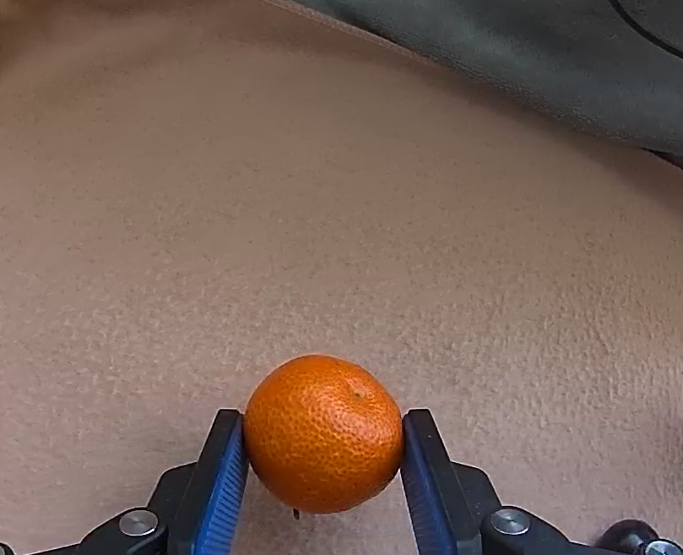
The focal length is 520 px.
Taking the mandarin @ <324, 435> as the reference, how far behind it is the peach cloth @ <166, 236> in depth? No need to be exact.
2 inches.
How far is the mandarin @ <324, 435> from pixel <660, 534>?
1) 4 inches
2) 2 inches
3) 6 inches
3
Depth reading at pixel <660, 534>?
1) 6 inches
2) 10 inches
1
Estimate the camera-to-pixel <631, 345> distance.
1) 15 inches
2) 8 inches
2
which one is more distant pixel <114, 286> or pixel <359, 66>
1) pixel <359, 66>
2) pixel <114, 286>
1
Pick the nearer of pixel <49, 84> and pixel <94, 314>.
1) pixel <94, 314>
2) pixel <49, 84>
1
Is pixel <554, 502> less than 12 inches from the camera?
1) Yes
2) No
1
